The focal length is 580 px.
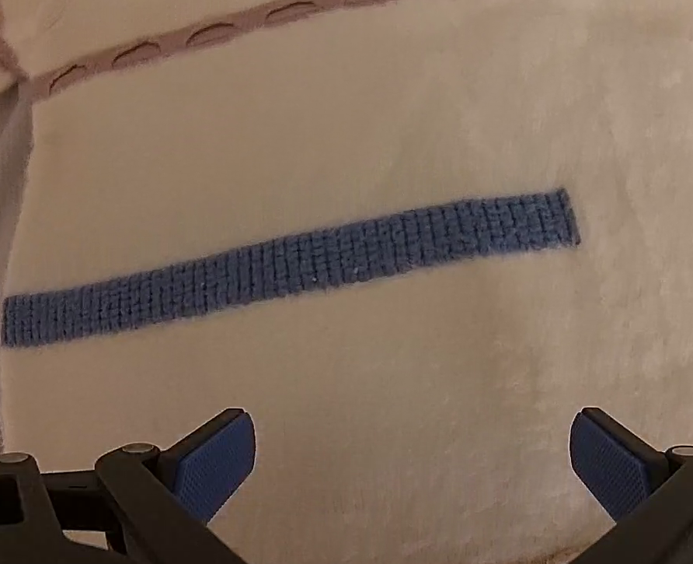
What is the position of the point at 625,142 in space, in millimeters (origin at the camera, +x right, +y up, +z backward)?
(95, 49, -181)

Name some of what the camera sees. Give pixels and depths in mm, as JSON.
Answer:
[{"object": "cream sweater", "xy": [414, 88], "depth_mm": 200}]

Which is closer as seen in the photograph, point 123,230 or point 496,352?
point 496,352

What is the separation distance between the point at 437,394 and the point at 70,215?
158mm

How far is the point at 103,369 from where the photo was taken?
0.195 m

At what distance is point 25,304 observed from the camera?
0.206 meters

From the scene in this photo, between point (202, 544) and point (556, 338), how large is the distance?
0.133 meters

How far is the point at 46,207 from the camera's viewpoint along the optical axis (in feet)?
0.721

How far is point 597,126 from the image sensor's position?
184mm

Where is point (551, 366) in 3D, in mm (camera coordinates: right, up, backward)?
(62, -26, -168)

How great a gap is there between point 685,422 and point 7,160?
30.2 centimetres

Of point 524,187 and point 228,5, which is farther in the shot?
point 228,5

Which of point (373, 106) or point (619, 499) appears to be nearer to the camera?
point (619, 499)

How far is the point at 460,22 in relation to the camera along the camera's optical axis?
20.4 cm

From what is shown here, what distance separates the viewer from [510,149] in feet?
0.617

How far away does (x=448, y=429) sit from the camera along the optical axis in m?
0.170

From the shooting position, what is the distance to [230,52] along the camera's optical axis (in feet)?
0.720

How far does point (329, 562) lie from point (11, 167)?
22.2 centimetres
